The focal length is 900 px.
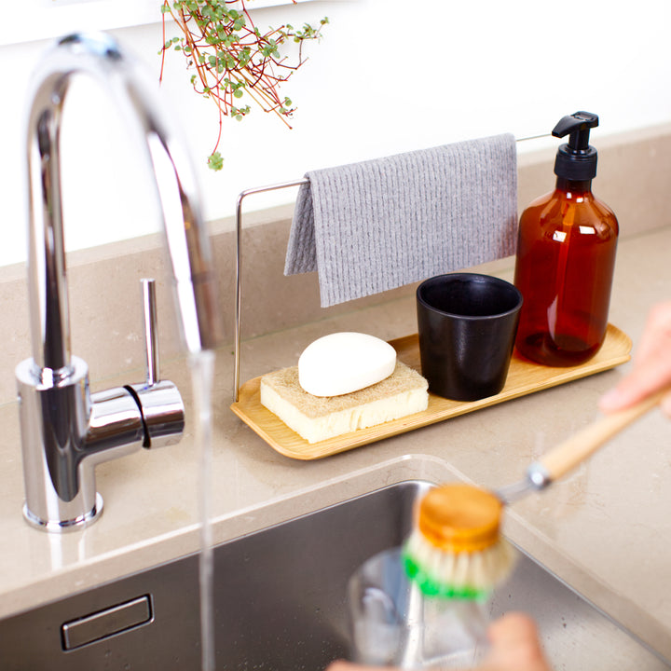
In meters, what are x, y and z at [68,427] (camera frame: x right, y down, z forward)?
(-0.21, 0.07, 0.71)

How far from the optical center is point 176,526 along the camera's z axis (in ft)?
2.50

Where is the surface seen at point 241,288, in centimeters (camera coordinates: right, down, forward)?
(-11, -5, 103)

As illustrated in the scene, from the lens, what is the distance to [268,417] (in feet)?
2.89

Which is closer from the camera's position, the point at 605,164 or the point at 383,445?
the point at 383,445

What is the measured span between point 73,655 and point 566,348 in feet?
1.90

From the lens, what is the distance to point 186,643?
798 millimetres

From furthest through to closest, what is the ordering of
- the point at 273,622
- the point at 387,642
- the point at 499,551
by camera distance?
1. the point at 273,622
2. the point at 387,642
3. the point at 499,551

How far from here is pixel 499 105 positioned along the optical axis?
1.20 metres

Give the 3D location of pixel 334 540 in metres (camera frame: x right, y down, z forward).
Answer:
(0.00, 0.19, 0.84)

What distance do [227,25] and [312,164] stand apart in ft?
0.70

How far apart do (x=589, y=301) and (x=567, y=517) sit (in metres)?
0.27

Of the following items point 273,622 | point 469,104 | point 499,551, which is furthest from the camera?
point 469,104

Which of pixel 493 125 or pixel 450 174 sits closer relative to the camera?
pixel 450 174

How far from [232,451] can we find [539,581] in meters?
0.30

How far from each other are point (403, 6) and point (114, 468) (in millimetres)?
626

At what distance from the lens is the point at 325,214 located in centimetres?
87

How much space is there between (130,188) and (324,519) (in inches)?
15.9

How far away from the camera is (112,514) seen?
0.78 metres

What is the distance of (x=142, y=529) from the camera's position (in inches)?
29.9

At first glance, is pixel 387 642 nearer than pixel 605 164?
Yes

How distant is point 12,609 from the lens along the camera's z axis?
70cm

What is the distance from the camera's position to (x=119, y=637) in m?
0.76
